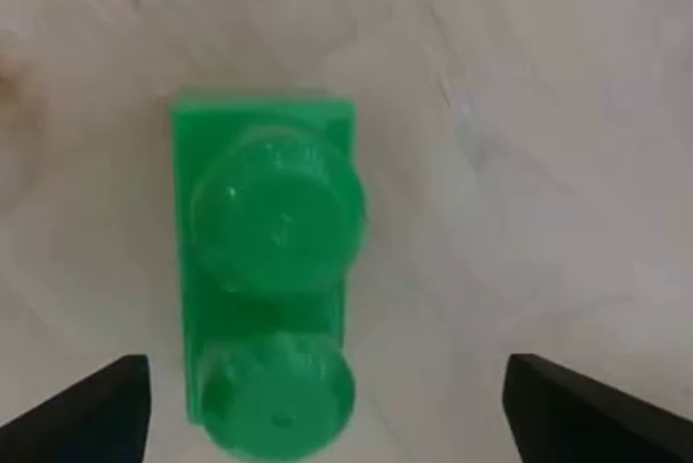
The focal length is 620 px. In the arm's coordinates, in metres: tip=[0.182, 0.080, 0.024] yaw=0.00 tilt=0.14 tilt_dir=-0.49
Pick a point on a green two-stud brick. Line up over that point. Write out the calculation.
Green two-stud brick: at (265, 269)
Where the gripper would land: (328, 376)
Offset right in the image: about -0.011 m
Offset up in the image: about 0.024 m
Image right, in the arm's axes = (cos(yaw), sin(yaw)) = (cos(0.00), sin(0.00)) = (1.000, 0.000)
Image up, in the arm's axes = (-sin(yaw), cos(yaw)) = (0.000, 1.000)
Move = offset right * image right + offset up * image up = -0.011 * (1.000, 0.000) + 0.024 * (0.000, 1.000) = (-0.011, 0.024) m
Goal = tip + move = (0.182, 0.080) + (-0.011, 0.024) = (0.171, 0.104) m
Distance to move = sqrt((-0.011)^2 + 0.024^2) = 0.026 m
Lined up already (within 0.02 m)? 0.026 >= 0.02, so no
